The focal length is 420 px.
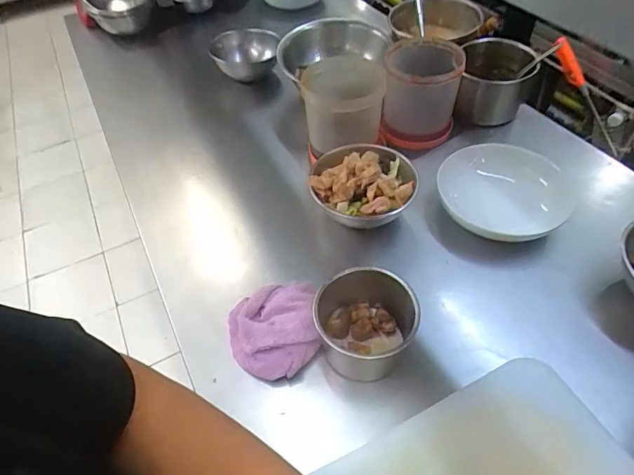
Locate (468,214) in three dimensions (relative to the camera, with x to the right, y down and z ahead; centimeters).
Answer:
(23.7, -3.7, 66.1)

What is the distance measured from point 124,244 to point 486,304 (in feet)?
5.282

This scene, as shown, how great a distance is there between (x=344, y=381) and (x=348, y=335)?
2.34 inches

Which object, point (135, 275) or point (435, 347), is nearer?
point (435, 347)

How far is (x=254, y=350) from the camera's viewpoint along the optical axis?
53.8cm

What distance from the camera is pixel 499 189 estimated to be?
26.76 inches

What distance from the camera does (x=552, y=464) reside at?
1.426ft

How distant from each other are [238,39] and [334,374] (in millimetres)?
811

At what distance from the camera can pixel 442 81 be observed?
0.718m

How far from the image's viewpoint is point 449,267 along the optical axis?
2.123ft

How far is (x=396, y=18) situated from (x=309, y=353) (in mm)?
798

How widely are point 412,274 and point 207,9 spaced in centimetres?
113.1

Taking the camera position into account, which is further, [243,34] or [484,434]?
[243,34]

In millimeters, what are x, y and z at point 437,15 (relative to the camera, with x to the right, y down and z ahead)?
(275, -507, 968)

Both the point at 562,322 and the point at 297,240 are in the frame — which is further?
the point at 297,240

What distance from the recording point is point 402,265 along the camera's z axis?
2.093 feet

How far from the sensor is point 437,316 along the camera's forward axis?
1.939 feet

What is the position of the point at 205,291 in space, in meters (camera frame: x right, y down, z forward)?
(-0.331, 0.162, 1.263)

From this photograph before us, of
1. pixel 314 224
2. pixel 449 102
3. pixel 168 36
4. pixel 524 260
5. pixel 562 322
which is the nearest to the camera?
pixel 562 322

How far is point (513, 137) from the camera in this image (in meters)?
0.862

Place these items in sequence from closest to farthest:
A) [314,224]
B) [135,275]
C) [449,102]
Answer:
1. [449,102]
2. [314,224]
3. [135,275]

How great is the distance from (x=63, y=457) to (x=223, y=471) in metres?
0.139

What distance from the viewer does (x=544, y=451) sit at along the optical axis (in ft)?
1.448
